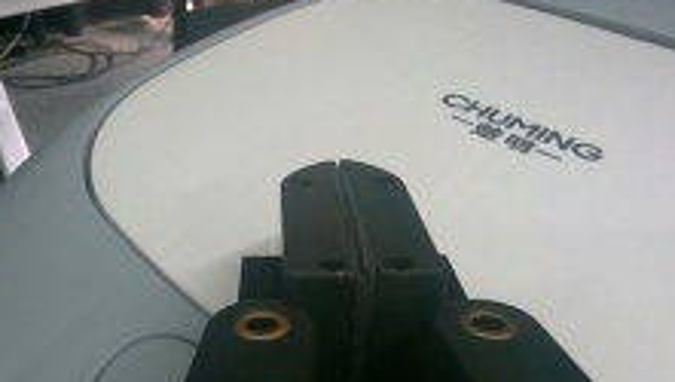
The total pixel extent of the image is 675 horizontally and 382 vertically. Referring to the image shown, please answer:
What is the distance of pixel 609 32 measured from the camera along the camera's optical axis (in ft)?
0.656

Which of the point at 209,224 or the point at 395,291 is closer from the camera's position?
the point at 395,291

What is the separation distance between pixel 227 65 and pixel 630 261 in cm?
11.0

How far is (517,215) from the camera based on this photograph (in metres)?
0.127

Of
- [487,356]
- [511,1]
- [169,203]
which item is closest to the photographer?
[487,356]

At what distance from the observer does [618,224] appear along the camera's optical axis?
4.95 inches

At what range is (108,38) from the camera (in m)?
1.999

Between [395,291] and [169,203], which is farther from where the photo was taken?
[169,203]

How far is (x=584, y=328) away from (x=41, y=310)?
87mm

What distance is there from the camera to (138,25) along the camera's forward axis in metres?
2.078

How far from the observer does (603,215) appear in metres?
0.129

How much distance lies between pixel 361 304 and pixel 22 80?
1951 mm

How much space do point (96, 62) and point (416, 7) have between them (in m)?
1.861

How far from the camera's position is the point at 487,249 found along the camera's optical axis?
4.61 inches

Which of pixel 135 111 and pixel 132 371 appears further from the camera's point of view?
pixel 135 111

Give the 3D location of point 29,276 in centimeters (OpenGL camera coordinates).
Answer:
(-5.6, -1.6, -11.5)

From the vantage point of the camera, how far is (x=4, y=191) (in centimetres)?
13.7

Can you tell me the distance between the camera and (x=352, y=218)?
9.1 centimetres

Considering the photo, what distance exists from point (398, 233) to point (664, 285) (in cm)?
5.0

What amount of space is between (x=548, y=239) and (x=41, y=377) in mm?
88

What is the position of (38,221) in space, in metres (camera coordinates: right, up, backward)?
(-0.059, -0.006, -0.125)

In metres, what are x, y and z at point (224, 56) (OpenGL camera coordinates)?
(-0.031, 0.037, -0.181)

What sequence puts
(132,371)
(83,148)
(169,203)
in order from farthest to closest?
(83,148)
(169,203)
(132,371)
